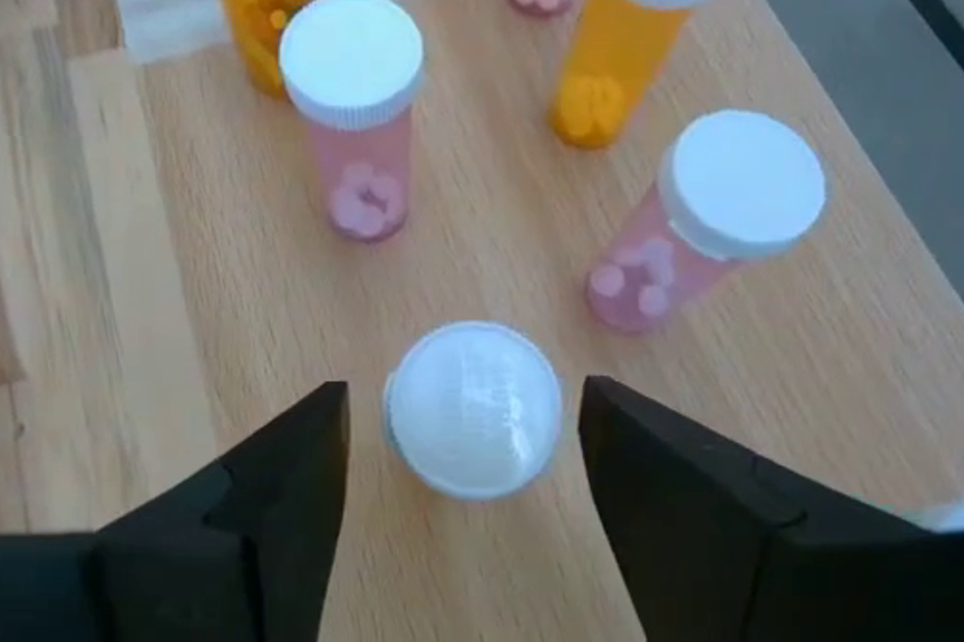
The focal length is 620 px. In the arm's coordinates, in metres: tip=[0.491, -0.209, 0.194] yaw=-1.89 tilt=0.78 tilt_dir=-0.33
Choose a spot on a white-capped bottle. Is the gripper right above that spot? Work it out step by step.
White-capped bottle: pixel (472, 409)
Where the gripper would land: (469, 404)
Gap right in the image ≈ -0.001 m
Gap up in the image ≈ -0.006 m
Image right, in the arm's axes = (cos(yaw), sin(yaw)) = (cos(-1.89), sin(-1.89)) = (-0.314, -0.949)
Image up, in the arm's axes = (-sin(yaw), cos(yaw)) = (0.949, -0.314)
Move = gap right × image right + gap up × image up = -0.001 × (-0.314, -0.949) + (-0.006) × (0.949, -0.314) = (-0.005, 0.003) m
New position = tip + move = (0.491, -0.209) + (-0.005, 0.003) = (0.486, -0.206) m
Distance to move = √((-0.005)² + 0.003²) = 0.006 m
Lined up (within 0.02 m)? 0.006 < 0.02, so yes
